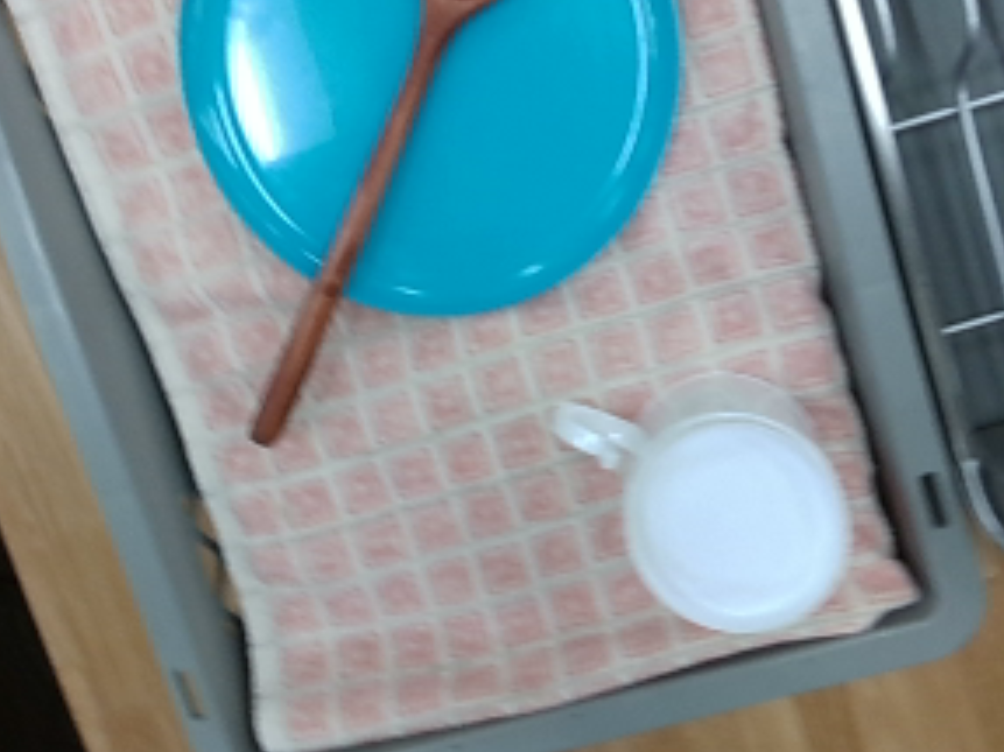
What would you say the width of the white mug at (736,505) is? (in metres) Approximately 0.06 m.
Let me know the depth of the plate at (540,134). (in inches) Approximately 15 in.
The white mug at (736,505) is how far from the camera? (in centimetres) Approximately 33 cm.
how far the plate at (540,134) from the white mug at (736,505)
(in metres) Approximately 0.15 m.
